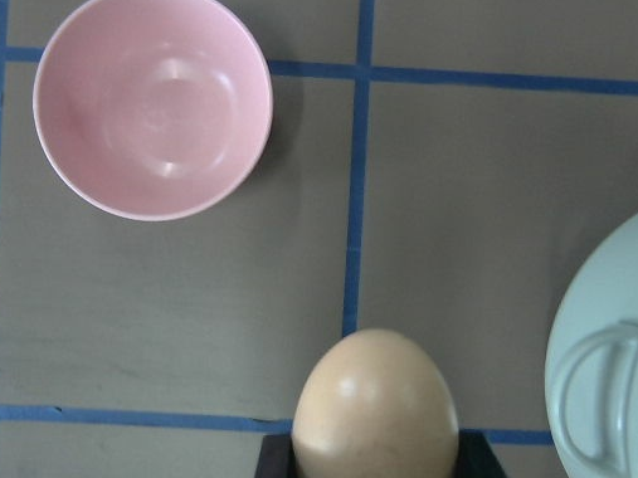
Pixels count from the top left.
[INFO] sensor-to-pixel (122, 165) distance: 37.1 centimetres
[INFO] 3D dist pixel (578, 253) to pixel (580, 247): 0.4 centimetres
[INFO] camera range to pixel (96, 13): 33.5 centimetres
[INFO] depth of pixel (580, 247): 38.2 centimetres
